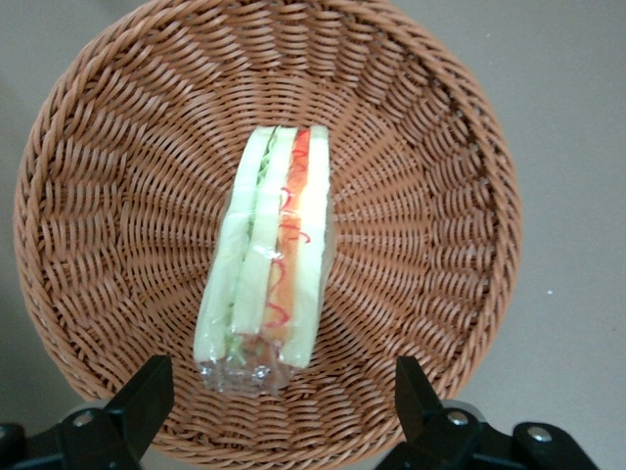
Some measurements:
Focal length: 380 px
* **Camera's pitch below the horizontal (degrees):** 85
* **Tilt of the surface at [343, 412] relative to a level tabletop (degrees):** 56
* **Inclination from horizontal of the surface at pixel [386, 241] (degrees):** 3
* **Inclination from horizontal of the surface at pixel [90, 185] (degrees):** 62
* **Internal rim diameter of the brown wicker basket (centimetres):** 27.3
